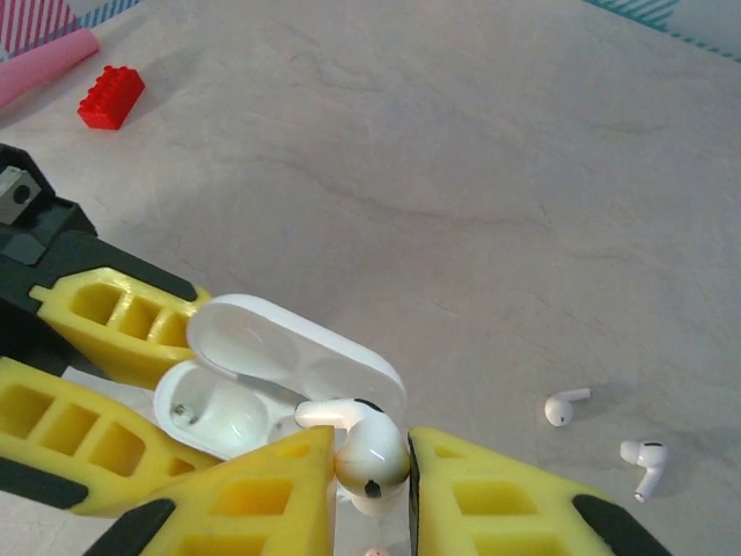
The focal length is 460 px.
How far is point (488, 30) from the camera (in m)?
0.459
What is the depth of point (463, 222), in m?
0.346
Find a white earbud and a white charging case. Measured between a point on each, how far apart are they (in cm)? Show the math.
White earbud: pixel (646, 454), depth ≈ 24.9 cm
White charging case: pixel (222, 404), depth ≈ 12.1 cm
Difference in the image plane ≈ 20.4 cm
Depth difference = 24.9 − 12.1 = 12.8 cm
Total distance = √(difference in the image plane² + depth difference²) = √(20.4² + 12.8²) = 24.1 cm
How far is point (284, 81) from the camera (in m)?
0.441
